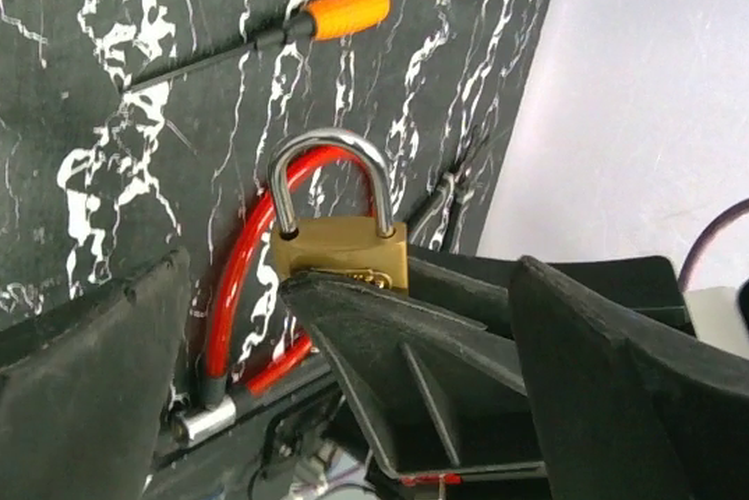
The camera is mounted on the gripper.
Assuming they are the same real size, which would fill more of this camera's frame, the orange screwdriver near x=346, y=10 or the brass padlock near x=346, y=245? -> the brass padlock
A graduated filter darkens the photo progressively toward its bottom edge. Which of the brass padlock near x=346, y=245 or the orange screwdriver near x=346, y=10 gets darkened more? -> the brass padlock
